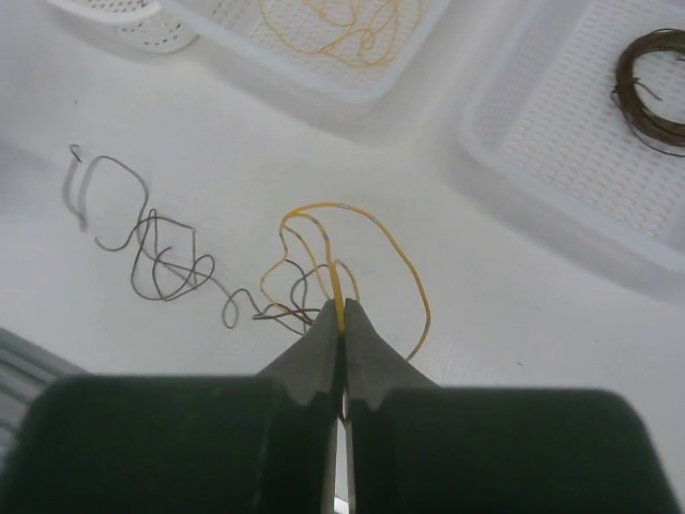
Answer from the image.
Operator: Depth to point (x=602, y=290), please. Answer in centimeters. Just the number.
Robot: 40.5
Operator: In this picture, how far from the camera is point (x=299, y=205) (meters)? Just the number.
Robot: 0.453
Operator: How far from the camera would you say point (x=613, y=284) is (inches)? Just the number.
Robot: 15.9
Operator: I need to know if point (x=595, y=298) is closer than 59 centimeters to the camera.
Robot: yes
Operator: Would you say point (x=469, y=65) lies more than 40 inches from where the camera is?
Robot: no
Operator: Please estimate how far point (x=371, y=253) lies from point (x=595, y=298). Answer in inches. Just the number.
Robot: 8.8
